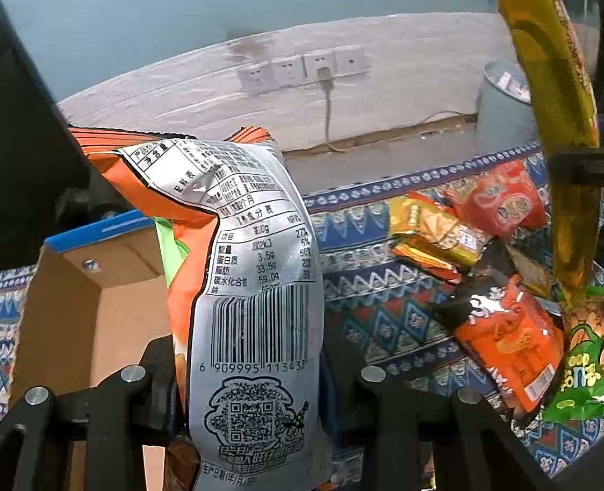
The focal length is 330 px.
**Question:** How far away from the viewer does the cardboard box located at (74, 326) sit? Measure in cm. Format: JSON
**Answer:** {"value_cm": 30.1}

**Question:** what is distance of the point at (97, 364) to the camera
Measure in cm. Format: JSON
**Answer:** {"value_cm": 30.9}

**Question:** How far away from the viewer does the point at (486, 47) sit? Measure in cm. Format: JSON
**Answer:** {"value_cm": 78.1}

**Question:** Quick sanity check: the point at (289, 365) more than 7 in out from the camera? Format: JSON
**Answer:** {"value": false}

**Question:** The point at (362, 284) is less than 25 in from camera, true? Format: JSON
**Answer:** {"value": true}

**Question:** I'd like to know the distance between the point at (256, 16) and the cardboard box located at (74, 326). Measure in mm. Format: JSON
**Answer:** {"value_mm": 726}

